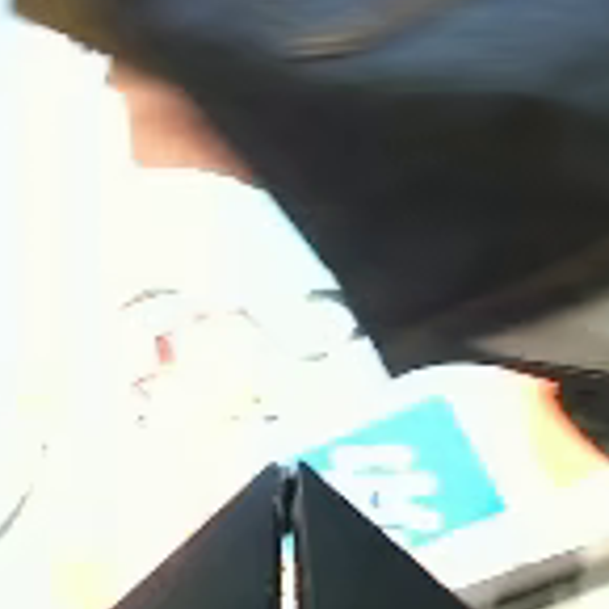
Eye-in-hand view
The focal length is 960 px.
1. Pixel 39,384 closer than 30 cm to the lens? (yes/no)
no
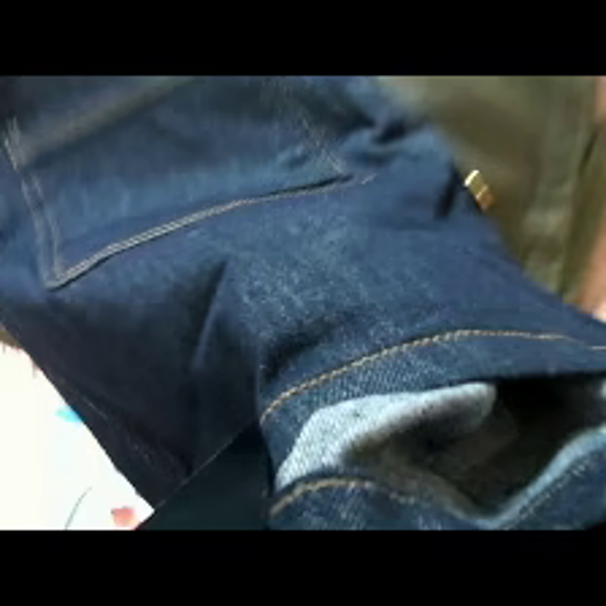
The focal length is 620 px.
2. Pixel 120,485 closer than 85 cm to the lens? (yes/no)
yes
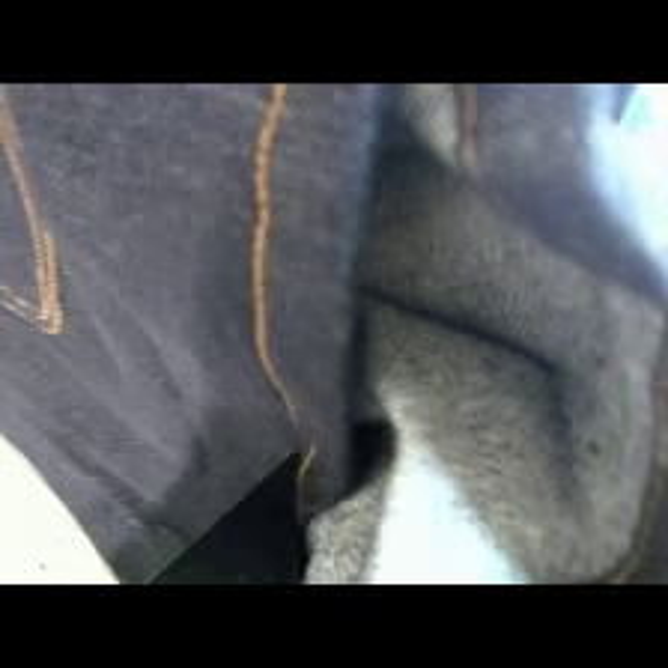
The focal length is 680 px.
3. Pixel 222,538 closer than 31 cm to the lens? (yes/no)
yes
